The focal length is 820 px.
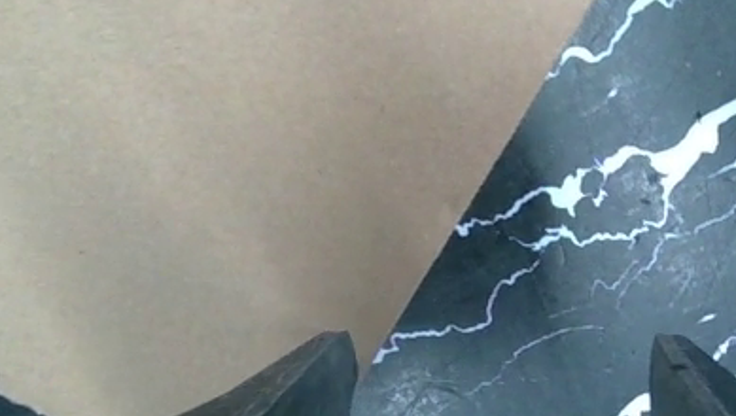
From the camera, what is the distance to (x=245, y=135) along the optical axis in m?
0.16

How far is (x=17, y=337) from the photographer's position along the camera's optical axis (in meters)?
0.17

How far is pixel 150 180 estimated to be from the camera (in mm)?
162

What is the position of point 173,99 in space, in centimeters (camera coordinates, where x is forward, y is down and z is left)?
(15.9, -1.9, 3.4)

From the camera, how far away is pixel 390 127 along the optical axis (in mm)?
155

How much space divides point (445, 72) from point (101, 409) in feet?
0.31

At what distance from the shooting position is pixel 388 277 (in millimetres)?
161

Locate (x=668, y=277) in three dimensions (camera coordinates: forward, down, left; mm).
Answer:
(215, 19, -82)

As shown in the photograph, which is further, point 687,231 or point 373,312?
point 687,231

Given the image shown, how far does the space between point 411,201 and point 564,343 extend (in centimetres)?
8.8

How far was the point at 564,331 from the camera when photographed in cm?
22.1

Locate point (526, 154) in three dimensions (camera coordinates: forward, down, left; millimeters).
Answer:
(214, -14, -42)

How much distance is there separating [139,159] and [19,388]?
0.05 m

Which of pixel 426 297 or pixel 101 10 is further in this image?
pixel 426 297

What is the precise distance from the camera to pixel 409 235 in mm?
159

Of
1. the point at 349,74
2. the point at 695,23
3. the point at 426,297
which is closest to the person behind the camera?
the point at 349,74

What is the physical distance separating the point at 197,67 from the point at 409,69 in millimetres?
38

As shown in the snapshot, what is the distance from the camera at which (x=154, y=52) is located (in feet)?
0.52

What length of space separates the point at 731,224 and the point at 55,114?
16.1 centimetres

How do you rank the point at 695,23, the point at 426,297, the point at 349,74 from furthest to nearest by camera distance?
1. the point at 426,297
2. the point at 695,23
3. the point at 349,74

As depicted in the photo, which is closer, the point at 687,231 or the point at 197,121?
the point at 197,121

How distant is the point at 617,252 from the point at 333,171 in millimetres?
95

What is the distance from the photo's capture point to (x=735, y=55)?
0.20 metres
